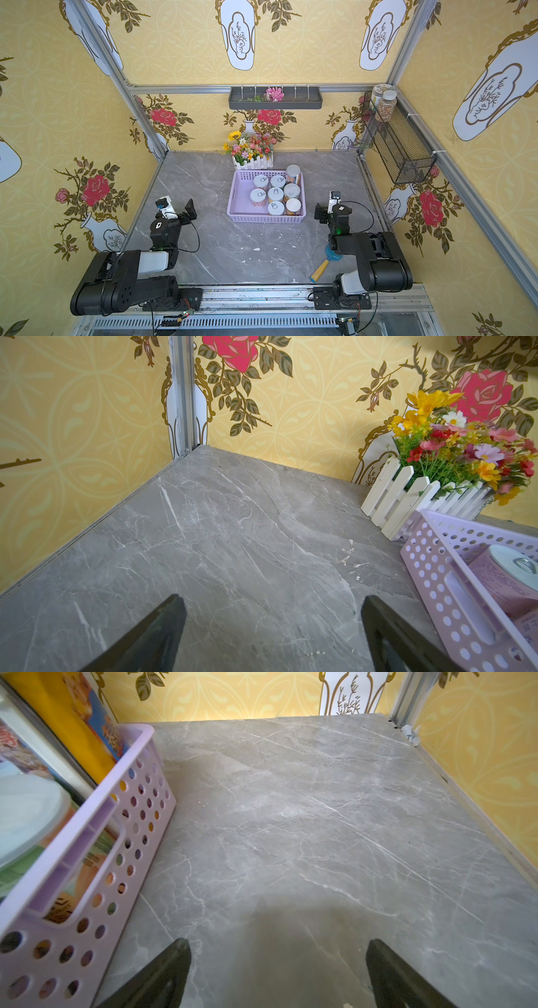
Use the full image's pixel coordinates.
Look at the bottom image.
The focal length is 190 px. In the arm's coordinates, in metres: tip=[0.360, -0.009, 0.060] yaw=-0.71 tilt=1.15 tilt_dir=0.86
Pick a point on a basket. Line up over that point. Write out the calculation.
Basket: at (96, 858)
Spot straight below the gripper: (276, 966)
Offset right in the picture ≈ -0.120 m
Offset up in the picture ≈ 0.049 m
Picture right, in the arm's axes = (cos(yaw), sin(yaw)) = (cos(-0.71), sin(-0.71)) = (0.758, -0.652)
Picture up, in the arm's axes = (-sin(yaw), cos(yaw)) = (0.652, 0.758)
Move = offset right · picture right + offset up · picture up = -0.120 · (0.758, -0.652) + 0.049 · (0.652, 0.758) = (-0.059, 0.115) m
Target = tip + move = (0.360, -0.009) + (-0.059, 0.115) = (0.301, 0.106) m
Length of the move = √((-0.059)² + 0.115²) = 0.129 m
Lined up already (within 0.02 m)? 0.129 ≥ 0.02, so no
